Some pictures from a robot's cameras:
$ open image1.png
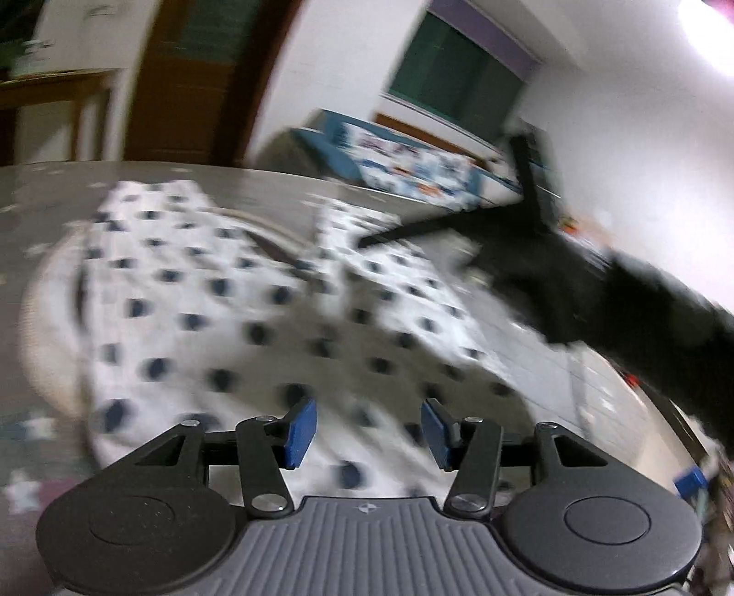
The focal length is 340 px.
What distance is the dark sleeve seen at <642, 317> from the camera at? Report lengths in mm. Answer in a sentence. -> The image puts the dark sleeve seen at <642, 317> at a depth of 208 mm.
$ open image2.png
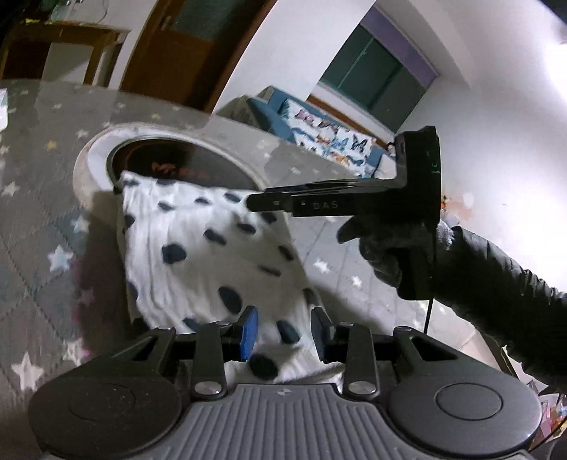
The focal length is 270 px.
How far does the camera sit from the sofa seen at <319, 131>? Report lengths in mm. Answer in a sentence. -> The estimated depth of the sofa seen at <319, 131> from the camera is 2272 mm.
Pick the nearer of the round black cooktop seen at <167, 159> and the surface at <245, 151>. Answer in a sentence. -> When the round black cooktop seen at <167, 159> and the surface at <245, 151> are compared by distance to the camera, the closer is the round black cooktop seen at <167, 159>.
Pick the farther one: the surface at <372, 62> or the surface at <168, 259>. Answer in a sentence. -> Of the surface at <372, 62> and the surface at <168, 259>, the camera is farther from the surface at <372, 62>.
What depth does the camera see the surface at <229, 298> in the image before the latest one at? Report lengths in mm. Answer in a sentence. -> Seen from the camera, the surface at <229, 298> in the image before the latest one lies at a depth of 247 mm.
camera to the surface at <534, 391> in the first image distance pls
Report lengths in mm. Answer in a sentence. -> The image puts the surface at <534, 391> in the first image at a depth of 323 mm.
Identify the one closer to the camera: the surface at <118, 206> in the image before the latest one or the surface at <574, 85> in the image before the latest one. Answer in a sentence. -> Of the surface at <118, 206> in the image before the latest one and the surface at <574, 85> in the image before the latest one, the camera is closer to the surface at <118, 206> in the image before the latest one.
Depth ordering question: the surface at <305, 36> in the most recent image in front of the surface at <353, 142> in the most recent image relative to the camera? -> yep
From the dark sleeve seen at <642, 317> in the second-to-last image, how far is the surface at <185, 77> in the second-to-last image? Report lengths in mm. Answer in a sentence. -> The distance from the dark sleeve seen at <642, 317> in the second-to-last image to the surface at <185, 77> in the second-to-last image is 2500 mm.
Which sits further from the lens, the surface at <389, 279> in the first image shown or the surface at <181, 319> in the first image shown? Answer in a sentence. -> Of the surface at <181, 319> in the first image shown and the surface at <389, 279> in the first image shown, the more remote from the camera is the surface at <389, 279> in the first image shown.
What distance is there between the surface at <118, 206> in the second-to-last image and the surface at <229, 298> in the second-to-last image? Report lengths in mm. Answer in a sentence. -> The vector from the surface at <118, 206> in the second-to-last image to the surface at <229, 298> in the second-to-last image has a length of 196 mm.
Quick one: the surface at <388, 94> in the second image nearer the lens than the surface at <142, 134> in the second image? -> nope
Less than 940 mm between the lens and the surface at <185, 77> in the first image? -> nope
